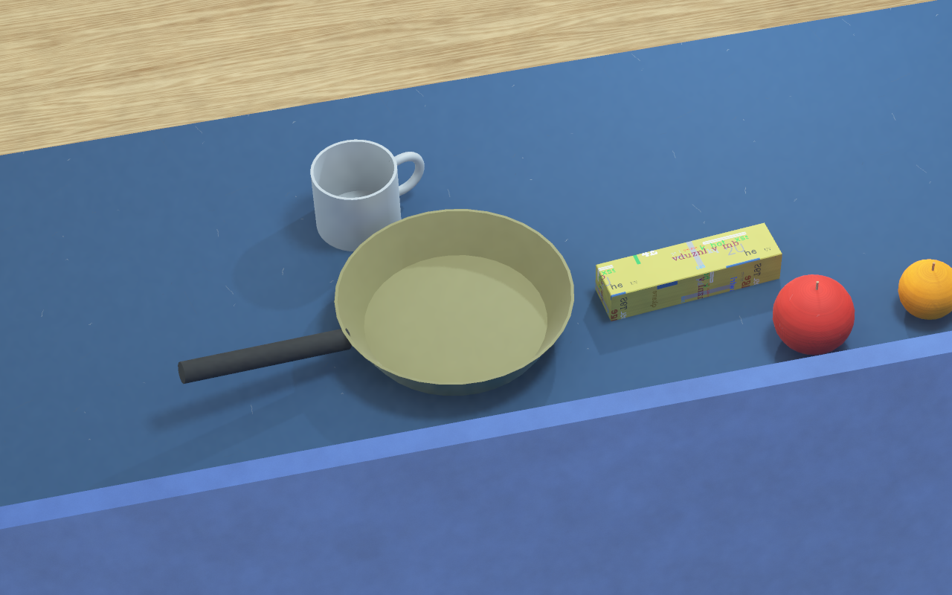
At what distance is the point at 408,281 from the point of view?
2290 mm

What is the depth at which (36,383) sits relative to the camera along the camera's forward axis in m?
2.215

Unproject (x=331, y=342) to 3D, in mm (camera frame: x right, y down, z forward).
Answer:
(-142, 44, 2182)

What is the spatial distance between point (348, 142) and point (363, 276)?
0.155m

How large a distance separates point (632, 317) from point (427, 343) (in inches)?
8.28

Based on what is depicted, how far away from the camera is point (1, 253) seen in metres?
2.340

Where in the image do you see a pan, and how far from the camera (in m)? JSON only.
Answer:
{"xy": [435, 306], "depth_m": 2.266}

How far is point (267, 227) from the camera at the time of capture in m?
2.355

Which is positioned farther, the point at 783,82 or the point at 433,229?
the point at 783,82

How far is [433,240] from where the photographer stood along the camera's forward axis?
2.307m

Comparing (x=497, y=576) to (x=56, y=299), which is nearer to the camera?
(x=497, y=576)

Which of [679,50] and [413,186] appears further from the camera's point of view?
[679,50]

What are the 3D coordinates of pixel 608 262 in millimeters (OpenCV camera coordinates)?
(134, -36, 2254)

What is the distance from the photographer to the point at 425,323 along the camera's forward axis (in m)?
2.250

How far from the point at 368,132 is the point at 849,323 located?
1.951 ft

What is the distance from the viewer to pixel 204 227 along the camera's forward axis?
235.8cm

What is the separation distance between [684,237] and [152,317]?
55.9cm

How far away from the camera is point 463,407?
2.178 metres
